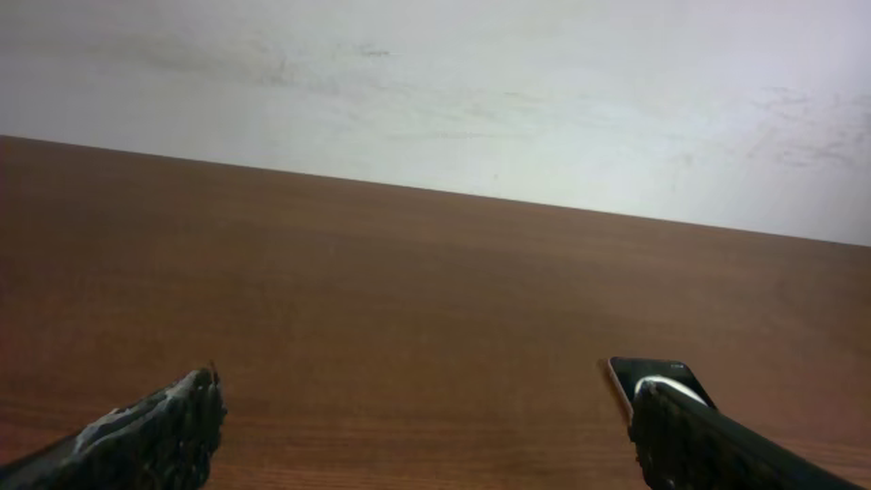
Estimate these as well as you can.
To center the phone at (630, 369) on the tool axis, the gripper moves 16.1 centimeters right and 18.1 centimeters down.
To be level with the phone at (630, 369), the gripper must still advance 21.2 centimeters.
